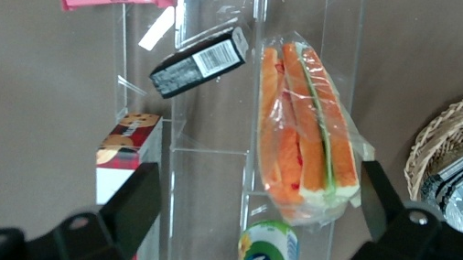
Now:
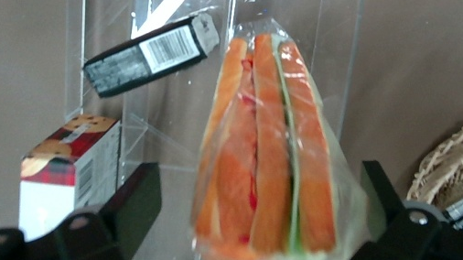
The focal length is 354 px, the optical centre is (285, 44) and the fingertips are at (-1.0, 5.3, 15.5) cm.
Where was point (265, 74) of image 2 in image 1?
[295, 74]
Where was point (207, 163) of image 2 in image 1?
[266, 138]
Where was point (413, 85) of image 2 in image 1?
[407, 71]
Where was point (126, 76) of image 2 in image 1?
[183, 81]
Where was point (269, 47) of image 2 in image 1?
[295, 53]
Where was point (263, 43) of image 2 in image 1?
[290, 51]
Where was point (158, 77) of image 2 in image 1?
[208, 80]
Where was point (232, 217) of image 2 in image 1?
[288, 171]
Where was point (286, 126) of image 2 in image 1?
[316, 110]
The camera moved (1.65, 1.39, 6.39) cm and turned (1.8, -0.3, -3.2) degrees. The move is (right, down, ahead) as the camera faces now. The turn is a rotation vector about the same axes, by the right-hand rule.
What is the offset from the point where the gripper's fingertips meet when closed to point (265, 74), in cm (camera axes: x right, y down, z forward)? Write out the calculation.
Same point in image 1: (295, 74)
Lens distortion: small
With the camera's turn undone = (295, 74) rotated by (-1.8, 0.3, 3.2) degrees = (295, 86)
Disparity in x = 295 - 265 = 30 px
Pixels from centre = 295 - 285 = 10 px
Depth = (focal length × move right - pixels from centre × move ahead) / disparity = (354 × 1.65 - 10 × 6.39) / 30 = (584.1 - 63.9) / 30 = 520.2 / 30 = 17.3 cm
Right of the camera = (x - centre x) × depth / focal length = (265 - 285) × 17.3 / 354 = -1.0 cm
Down from the camera = (y - centre y) × depth / focal length = (74 - 44) × 17.3 / 354 = 1.5 cm
From the fingertips = (right, down, depth) - fingertips = (-1.0, 1.5, 17.3) - (-1.0, 5.3, 15.5) = (0.0, -3.8, 1.8) cm
Between the fingers? no
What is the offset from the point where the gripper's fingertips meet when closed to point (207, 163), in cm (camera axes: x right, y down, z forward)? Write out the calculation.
Same point in image 1: (266, 138)
Lens distortion: small
With the camera's turn undone = (266, 138) rotated by (-1.8, 0.3, 3.2) degrees = (262, 149)
Disparity in x = 262 - 207 = 55 px
Pixels from centre = 262 - 285 = -23 px
Depth = (focal length × move right - pixels from centre × move ahead) / disparity = (354 × 1.65 - (-23) × 6.39) / 55 = (584.1 - (-146.97)) / 55 = 731.07 / 55 = 13.3 cm
Right of the camera = (x - centre x) × depth / focal length = (207 - 285) × 13.3 / 354 = -2.9 cm
Down from the camera = (y - centre y) × depth / focal length = (163 - 44) × 13.3 / 354 = 4.5 cm
From the fingertips = (right, down, depth) - fingertips = (-2.9, 4.5, 13.3) - (-1.0, 5.3, 15.5) = (-1.9, -0.8, -2.2) cm
Between the fingers? maybe
